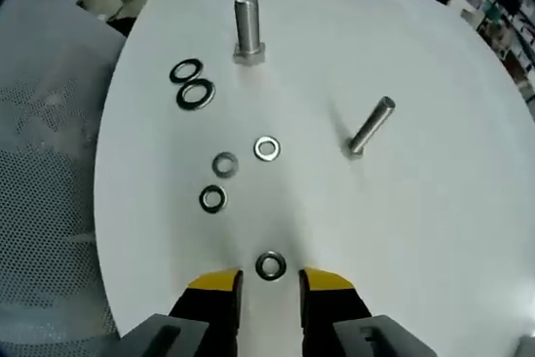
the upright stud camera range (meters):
0.140
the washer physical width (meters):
0.019
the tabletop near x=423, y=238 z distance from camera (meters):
0.122
